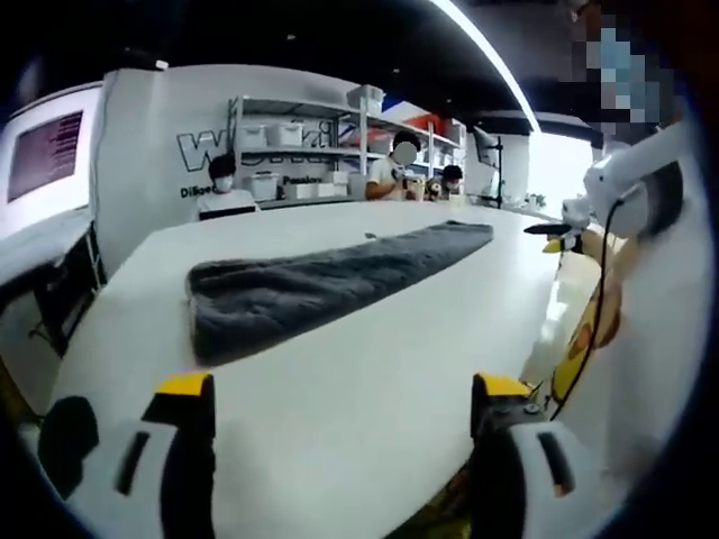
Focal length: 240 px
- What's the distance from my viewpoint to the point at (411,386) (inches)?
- about 6.2 in
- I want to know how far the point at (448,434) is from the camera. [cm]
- about 11.2 cm
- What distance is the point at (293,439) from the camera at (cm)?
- about 11.8 cm
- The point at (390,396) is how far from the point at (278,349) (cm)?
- about 12.0 cm
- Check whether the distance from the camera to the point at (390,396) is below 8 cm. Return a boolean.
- false
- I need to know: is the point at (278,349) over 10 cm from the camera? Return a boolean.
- true
